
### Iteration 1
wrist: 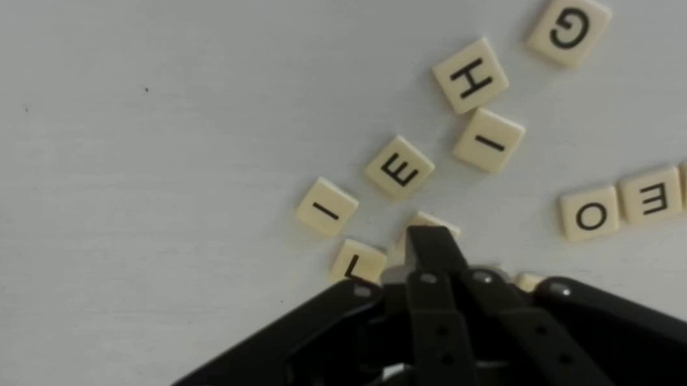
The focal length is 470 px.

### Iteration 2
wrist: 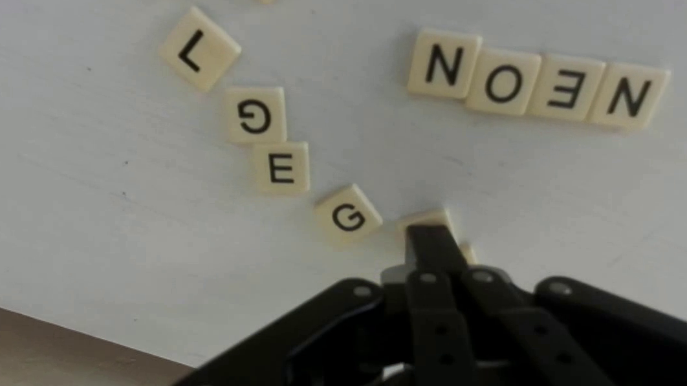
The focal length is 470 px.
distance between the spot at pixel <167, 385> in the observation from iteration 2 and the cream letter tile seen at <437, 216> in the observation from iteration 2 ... 6 inches
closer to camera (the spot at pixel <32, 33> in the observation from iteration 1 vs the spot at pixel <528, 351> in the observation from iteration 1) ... The spot at pixel <528, 351> in the observation from iteration 1

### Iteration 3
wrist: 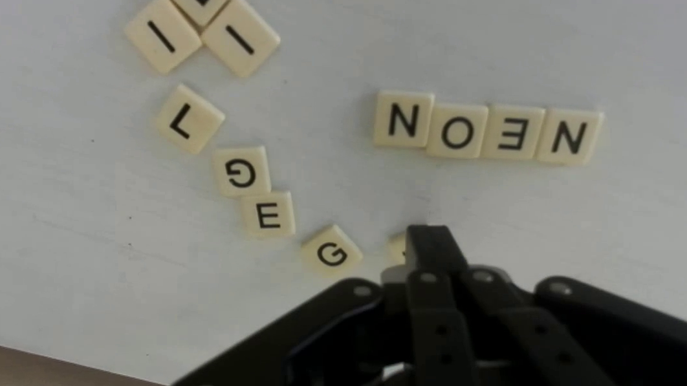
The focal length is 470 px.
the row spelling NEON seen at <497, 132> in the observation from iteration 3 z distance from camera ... 6 inches
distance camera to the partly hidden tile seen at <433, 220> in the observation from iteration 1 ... 7 inches
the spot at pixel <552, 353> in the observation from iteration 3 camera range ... 4 inches
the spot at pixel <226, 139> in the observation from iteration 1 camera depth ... 7 inches
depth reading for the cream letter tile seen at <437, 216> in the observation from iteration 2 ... 7 inches
